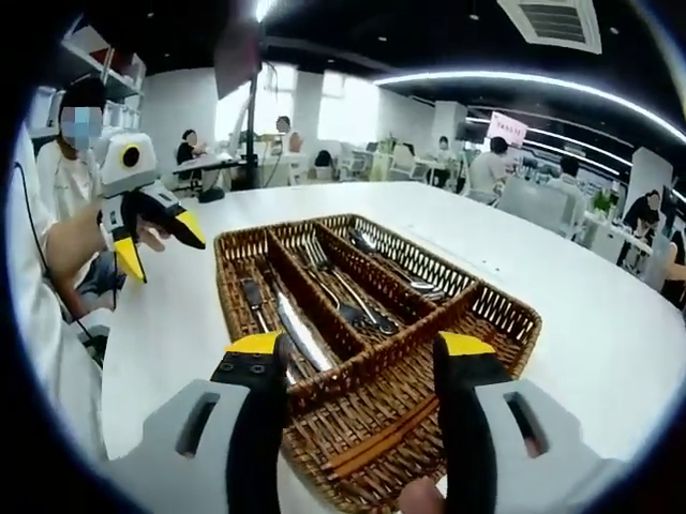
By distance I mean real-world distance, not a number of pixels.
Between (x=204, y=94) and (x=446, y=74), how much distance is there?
4.46 meters

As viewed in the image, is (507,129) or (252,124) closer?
(252,124)

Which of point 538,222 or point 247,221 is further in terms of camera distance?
point 538,222

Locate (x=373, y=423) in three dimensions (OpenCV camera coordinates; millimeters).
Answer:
(13, 136, 127)

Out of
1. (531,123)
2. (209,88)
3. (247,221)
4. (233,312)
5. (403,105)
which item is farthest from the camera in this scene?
(403,105)

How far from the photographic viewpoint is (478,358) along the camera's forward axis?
0.258ft

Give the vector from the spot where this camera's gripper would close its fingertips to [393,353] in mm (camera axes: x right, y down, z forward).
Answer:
(20, 39, 41)

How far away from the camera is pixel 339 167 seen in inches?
184.01

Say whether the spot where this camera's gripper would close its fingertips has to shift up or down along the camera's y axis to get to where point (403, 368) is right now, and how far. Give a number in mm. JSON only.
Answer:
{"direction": "down", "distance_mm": 59}

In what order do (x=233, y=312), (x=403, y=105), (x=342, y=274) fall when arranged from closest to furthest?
(x=233, y=312) → (x=342, y=274) → (x=403, y=105)

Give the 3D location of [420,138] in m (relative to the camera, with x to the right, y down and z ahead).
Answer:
(1.713, -2.672, 5.459)

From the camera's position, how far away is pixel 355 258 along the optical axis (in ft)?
0.98

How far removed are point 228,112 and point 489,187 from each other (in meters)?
4.29

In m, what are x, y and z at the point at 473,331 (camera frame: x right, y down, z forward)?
(0.132, 0.104, 0.218)

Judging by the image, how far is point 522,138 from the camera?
199.2 centimetres

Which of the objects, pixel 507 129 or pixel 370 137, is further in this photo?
pixel 370 137

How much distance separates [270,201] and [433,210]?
1.693ft

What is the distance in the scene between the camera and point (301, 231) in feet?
1.20

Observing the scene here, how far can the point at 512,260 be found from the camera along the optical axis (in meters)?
0.42

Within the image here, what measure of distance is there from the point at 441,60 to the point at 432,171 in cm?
212.2

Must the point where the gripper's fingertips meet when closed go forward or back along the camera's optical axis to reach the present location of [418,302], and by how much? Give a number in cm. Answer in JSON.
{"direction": "forward", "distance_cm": 9.0}

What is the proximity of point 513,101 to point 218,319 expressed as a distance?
5408 millimetres

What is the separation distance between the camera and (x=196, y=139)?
281.1cm

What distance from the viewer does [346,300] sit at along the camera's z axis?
26.2 centimetres

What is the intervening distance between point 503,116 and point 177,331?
3.02 meters

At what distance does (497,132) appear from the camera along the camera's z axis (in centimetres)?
205.0

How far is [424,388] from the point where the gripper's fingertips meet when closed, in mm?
90
